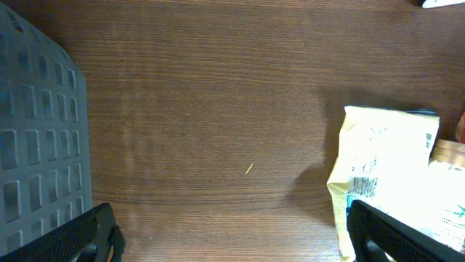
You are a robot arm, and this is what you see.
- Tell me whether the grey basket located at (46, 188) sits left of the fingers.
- yes
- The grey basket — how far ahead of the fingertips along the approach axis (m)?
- roughly 0.089 m
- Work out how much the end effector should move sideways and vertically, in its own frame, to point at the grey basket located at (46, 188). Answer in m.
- 0.162 m to the left, 0.061 m down
